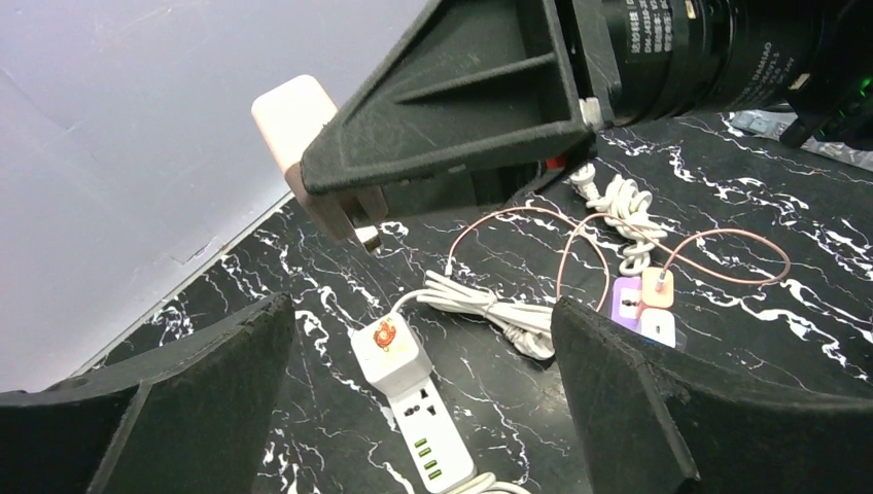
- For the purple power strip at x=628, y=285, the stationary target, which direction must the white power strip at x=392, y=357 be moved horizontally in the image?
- Right.
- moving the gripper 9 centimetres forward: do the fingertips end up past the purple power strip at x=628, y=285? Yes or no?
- No.
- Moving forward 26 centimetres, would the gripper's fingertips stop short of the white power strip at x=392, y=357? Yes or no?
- No.
